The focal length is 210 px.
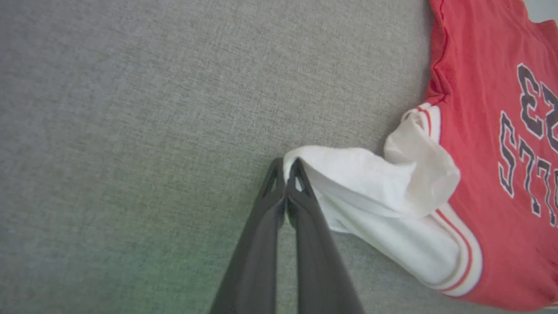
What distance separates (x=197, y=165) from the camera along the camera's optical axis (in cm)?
10.3

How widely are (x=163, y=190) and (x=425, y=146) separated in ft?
0.489

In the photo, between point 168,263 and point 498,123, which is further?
point 498,123

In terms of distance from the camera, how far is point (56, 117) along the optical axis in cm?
8.9

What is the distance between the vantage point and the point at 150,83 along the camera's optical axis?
4.01 inches

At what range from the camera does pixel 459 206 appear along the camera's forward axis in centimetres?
14.0

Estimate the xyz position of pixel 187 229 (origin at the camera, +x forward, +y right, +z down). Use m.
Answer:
(0.099, -0.042, 0.037)

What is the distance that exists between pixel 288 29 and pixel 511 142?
8.87 inches

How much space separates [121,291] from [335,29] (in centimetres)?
18.1

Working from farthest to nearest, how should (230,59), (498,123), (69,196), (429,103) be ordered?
(498,123) → (429,103) → (230,59) → (69,196)

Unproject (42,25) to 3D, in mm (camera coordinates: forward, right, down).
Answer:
(93, -109, -57)

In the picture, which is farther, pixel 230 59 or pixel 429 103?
pixel 429 103

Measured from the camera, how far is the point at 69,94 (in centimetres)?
9.2

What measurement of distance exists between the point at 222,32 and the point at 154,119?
59mm

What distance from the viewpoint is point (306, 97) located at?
0.123 m

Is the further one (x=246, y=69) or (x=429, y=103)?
(x=429, y=103)

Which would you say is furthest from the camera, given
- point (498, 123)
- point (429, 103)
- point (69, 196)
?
point (498, 123)

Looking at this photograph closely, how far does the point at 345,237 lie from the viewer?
12.4cm

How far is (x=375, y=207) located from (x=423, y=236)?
36 millimetres

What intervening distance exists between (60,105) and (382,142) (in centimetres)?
16.9

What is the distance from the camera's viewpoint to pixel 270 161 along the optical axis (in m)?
0.113

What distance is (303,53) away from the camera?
127 mm

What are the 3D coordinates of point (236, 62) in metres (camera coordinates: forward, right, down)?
(0.115, -0.022, -0.046)
